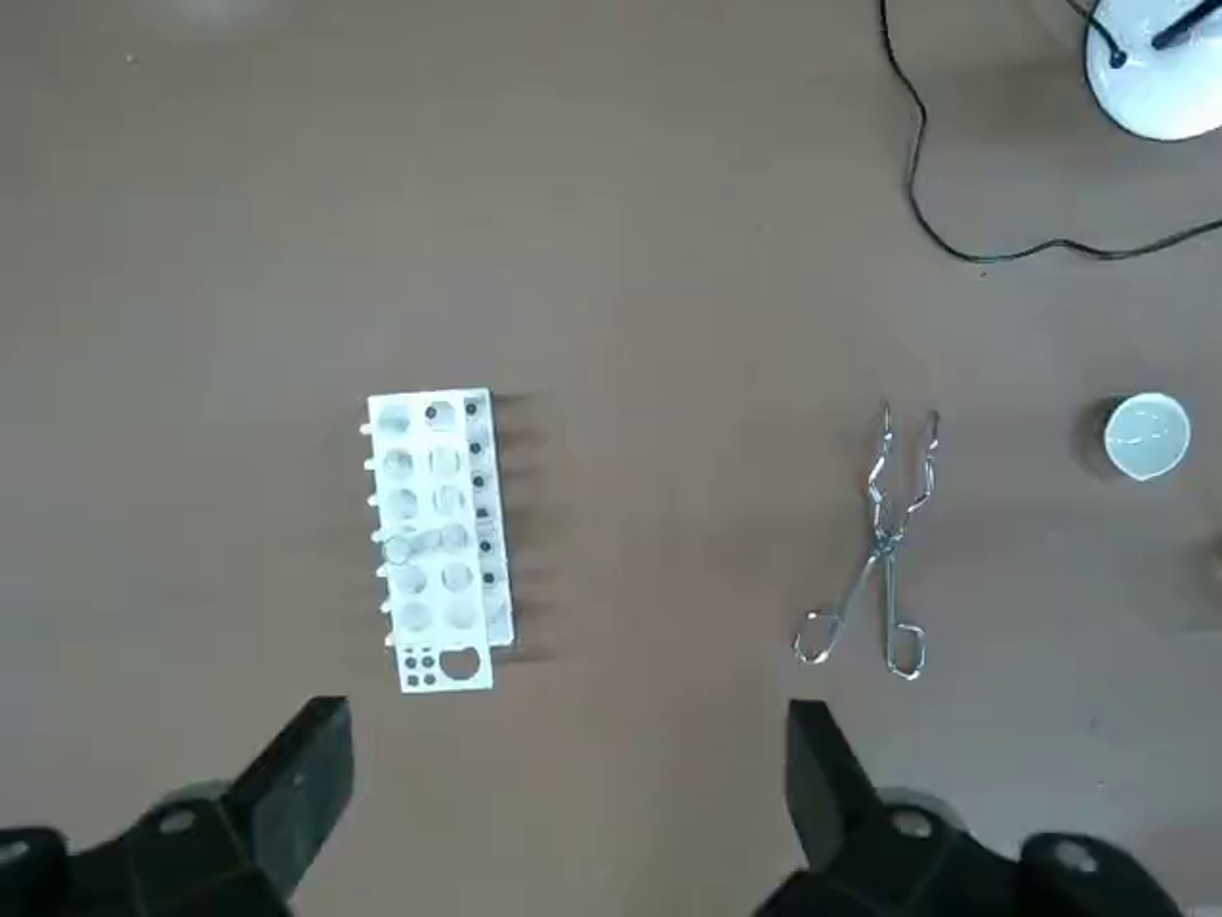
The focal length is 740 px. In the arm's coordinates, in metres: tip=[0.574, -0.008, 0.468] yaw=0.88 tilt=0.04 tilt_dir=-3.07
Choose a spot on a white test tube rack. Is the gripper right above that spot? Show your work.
White test tube rack: pixel (442, 541)
Where the gripper would land: (629, 473)
Gap right in the image ~ -0.134 m
Gap up in the image ~ -0.039 m
Image right, in the arm's axes = (cos(yaw), sin(yaw)) = (cos(0.88), sin(0.88)) = (0.637, 0.771)
Image up, in the arm's axes = (-sin(yaw), cos(yaw)) = (-0.771, 0.637)
Move = gap right * image right + gap up * image up = -0.134 * (0.637, 0.771) + (-0.039) * (-0.771, 0.637) = (-0.055, -0.128) m
New position = tip + move = (0.574, -0.008) + (-0.055, -0.128) = (0.519, -0.136) m
Distance to move = sqrt((-0.055)**2 + (-0.128)**2) = 0.139 m
Lined up (within 0.02 m)? 0.139 >= 0.02, so no
